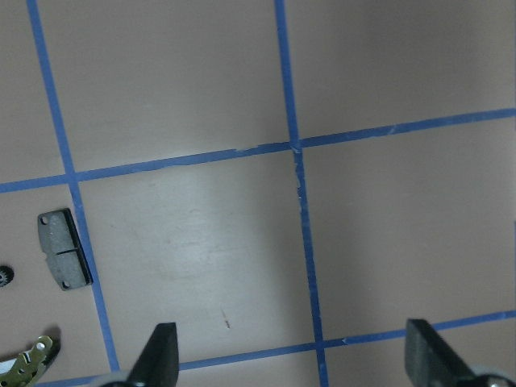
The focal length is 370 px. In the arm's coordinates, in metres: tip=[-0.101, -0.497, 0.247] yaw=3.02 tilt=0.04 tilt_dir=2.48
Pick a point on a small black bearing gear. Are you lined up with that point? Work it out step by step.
Small black bearing gear: at (6, 272)
Spot straight below the gripper: (264, 215)
Gap right in the picture: about -0.284 m
Gap up in the picture: about -0.054 m
Picture right, in the arm's axes = (cos(yaw), sin(yaw)) = (cos(3.02), sin(3.02)) = (-0.993, 0.121)
Picture up, in the arm's axes = (-sin(yaw), cos(yaw)) = (-0.121, -0.993)
Move = gap right * picture right + gap up * picture up = -0.284 * (-0.993, 0.121) + (-0.054) * (-0.121, -0.993) = (0.289, 0.019) m
Goal = tip + move = (-0.101, -0.497) + (0.289, 0.019) = (0.188, -0.478) m
Distance to move = sqrt(0.289^2 + 0.019^2) = 0.290 m
Lined up (within 0.02 m)? 0.290 >= 0.02, so no
